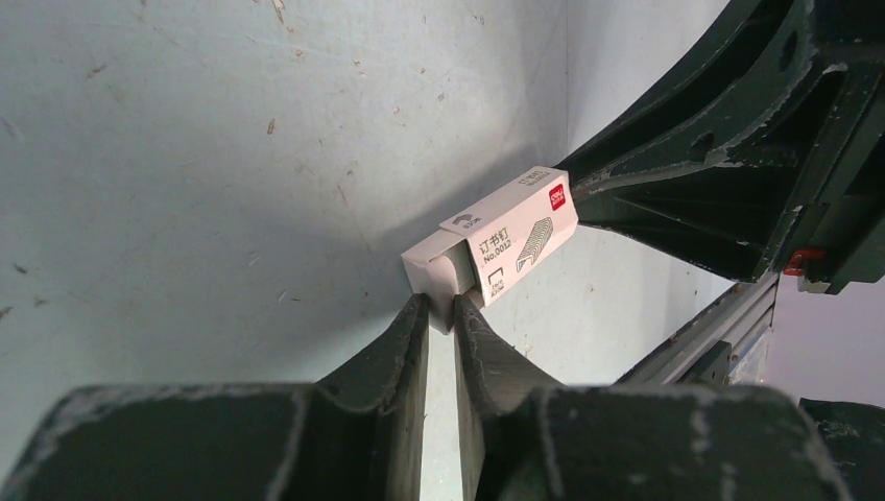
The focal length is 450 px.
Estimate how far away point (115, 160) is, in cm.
9.2
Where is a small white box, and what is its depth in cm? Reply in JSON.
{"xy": [486, 245], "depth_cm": 14.8}
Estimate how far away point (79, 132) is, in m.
0.088
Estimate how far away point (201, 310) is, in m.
0.108
